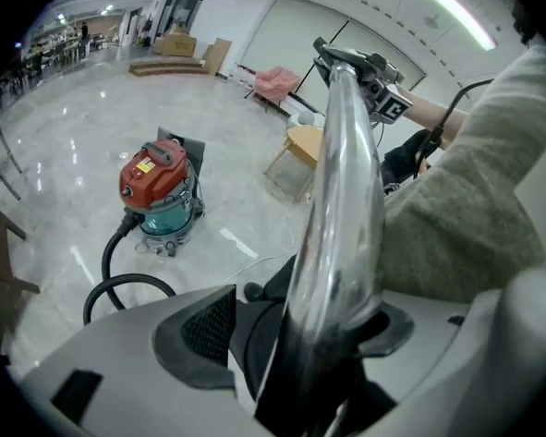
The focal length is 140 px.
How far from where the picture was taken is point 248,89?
2359mm

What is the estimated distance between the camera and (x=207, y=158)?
42.95 inches

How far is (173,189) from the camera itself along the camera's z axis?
1.549 ft

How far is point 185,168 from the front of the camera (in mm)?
502

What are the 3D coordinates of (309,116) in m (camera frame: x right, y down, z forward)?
(0.589, -1.743, 2.018)

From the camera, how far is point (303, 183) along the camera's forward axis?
1.509 m

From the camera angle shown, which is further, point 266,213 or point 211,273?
point 266,213

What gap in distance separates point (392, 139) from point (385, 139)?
12.8cm

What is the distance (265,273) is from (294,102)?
323.0cm

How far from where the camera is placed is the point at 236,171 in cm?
115.8

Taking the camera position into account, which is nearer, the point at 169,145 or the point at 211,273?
the point at 169,145

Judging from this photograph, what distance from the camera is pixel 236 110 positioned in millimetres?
1802

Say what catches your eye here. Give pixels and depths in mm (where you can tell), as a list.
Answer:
- red canister (156, 181): 401 mm
- wand (341, 196)

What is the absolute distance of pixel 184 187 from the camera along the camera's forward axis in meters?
0.508

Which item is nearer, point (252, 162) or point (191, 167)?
point (191, 167)

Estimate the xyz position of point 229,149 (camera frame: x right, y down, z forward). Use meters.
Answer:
(-0.434, -0.680, 1.271)

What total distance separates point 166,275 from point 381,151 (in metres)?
3.481

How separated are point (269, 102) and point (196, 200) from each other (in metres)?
3.010
